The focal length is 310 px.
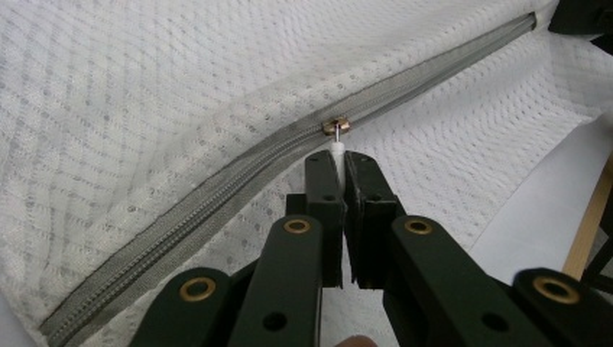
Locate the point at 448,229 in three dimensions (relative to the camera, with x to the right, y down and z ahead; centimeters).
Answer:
(6.5, 2.5, 14.2)

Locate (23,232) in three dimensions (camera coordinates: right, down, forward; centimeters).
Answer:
(-7.8, 1.6, 8.6)

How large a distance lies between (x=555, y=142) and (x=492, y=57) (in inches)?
2.66

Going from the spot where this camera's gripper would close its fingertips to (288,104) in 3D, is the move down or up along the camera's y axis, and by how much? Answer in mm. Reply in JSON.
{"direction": "up", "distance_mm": 32}

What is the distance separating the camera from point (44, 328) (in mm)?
82

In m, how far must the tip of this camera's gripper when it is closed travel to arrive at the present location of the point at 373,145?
0.042

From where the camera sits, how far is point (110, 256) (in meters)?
0.092

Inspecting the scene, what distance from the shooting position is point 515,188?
0.555 feet

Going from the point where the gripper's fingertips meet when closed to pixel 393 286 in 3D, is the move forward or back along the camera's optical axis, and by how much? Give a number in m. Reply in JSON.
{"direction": "back", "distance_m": 0.039}

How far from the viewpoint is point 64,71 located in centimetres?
10.9

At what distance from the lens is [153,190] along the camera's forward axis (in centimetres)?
10.1

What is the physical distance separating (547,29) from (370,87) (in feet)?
0.511

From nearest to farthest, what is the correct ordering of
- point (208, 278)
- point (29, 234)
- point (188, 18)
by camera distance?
1. point (208, 278)
2. point (29, 234)
3. point (188, 18)

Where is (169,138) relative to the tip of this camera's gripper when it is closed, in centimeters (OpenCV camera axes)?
(-6.0, -2.0, 0.1)

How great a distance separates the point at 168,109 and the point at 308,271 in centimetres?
9.1

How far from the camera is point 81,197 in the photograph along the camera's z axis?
0.314 ft

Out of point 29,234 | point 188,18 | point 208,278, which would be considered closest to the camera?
point 208,278

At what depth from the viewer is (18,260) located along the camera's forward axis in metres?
0.083

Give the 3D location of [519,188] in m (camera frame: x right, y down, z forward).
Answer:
(0.119, 0.008, 0.173)

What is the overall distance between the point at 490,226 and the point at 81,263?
0.166m

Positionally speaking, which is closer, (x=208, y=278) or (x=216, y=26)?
(x=208, y=278)

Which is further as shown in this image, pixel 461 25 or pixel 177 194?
pixel 461 25

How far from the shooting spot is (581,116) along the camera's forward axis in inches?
7.97

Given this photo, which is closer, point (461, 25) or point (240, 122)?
point (240, 122)

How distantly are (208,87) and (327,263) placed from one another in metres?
0.089

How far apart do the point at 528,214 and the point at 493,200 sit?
0.084ft

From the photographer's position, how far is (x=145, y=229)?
98 millimetres
